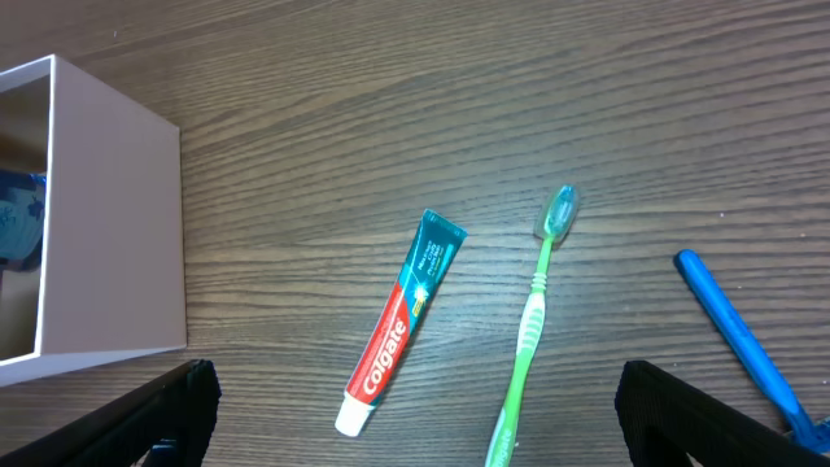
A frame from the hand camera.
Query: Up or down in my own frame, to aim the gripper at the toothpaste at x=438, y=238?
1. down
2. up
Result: 1
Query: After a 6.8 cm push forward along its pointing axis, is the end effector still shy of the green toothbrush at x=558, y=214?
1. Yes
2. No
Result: 1
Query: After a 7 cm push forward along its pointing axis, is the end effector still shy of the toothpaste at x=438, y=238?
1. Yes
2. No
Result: 1
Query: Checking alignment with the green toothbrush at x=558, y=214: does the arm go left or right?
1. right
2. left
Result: 1
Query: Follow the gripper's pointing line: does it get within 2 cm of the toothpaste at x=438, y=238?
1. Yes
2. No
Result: 2
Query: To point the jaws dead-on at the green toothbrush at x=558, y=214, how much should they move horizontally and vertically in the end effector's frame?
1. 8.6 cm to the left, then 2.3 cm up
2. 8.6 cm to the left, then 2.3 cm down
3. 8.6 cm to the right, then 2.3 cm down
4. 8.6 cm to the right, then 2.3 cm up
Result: 3
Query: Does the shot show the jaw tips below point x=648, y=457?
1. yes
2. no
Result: 2
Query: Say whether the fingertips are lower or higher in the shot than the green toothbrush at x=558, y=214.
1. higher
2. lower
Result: 2
